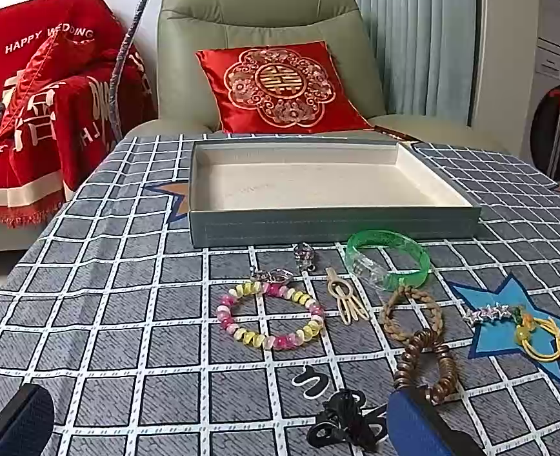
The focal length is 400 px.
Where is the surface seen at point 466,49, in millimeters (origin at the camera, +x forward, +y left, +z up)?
(1097, -617, 581)

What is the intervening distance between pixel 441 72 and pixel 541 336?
1.119 m

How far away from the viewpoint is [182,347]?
0.239m

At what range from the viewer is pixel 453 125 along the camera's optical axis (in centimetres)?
106.6

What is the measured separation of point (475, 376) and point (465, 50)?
1199 mm

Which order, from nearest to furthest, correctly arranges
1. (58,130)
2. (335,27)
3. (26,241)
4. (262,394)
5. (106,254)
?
1. (262,394)
2. (106,254)
3. (58,130)
4. (26,241)
5. (335,27)

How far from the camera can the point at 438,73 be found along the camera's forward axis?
117.2 cm

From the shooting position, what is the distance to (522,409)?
202mm

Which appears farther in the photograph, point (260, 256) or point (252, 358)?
point (260, 256)

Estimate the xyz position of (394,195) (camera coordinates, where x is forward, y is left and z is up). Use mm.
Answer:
(460, -137, 40)

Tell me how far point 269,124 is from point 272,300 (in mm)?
797

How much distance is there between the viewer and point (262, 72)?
1.078 metres

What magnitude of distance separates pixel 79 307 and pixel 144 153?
0.362 metres

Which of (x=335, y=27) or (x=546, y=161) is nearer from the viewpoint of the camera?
(x=335, y=27)

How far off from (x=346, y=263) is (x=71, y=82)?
0.950 m

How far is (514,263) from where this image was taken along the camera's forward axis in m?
0.351

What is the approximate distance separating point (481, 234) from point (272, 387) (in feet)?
0.992

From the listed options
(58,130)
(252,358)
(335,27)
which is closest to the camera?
(252,358)

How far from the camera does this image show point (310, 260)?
328mm

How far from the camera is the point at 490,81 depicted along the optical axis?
1144 millimetres

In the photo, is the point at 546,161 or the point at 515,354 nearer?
the point at 515,354

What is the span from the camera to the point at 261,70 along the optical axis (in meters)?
1.082

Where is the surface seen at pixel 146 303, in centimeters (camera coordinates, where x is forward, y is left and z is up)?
(27.5, 9.7, -5.4)
